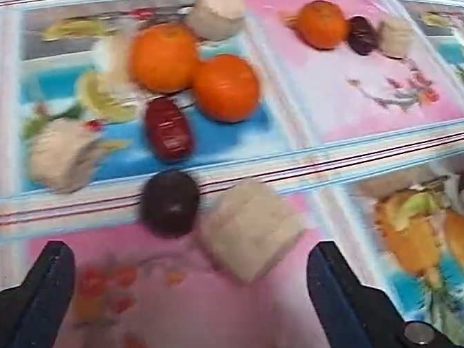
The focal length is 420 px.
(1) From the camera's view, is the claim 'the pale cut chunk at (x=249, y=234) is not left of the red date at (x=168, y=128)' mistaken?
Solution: no
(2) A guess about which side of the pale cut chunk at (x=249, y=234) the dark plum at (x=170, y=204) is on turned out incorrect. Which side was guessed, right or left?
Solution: right
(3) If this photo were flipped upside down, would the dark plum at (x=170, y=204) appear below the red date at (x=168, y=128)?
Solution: no
